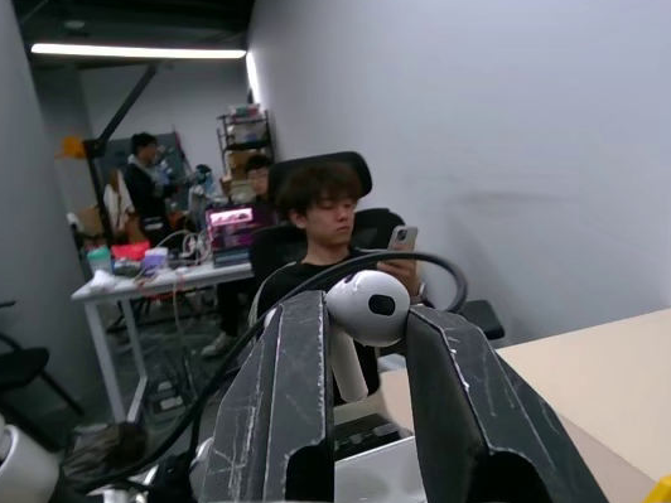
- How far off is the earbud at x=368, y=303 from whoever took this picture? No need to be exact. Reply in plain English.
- The depth is 98 mm.
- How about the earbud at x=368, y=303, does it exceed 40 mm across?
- no
